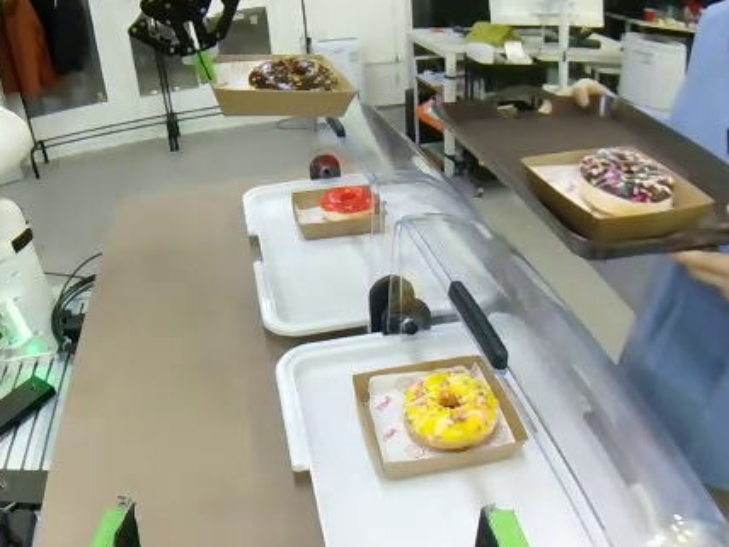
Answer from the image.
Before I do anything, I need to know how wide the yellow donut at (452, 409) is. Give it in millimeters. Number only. 92
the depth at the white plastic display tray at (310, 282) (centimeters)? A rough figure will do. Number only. 84
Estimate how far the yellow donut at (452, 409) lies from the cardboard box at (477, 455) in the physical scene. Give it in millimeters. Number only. 53
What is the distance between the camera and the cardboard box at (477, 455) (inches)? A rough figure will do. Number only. 22
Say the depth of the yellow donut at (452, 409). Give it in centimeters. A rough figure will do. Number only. 58
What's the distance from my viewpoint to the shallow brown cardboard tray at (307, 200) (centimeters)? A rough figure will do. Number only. 103
